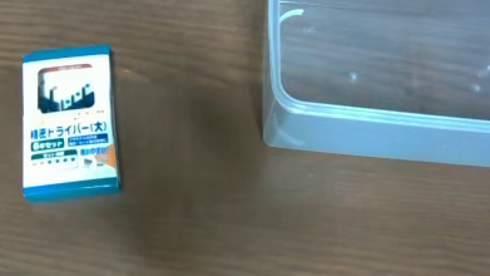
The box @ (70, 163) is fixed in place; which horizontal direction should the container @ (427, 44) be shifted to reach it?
left

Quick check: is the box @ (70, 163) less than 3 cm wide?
no

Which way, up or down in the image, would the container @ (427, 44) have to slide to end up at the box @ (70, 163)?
down

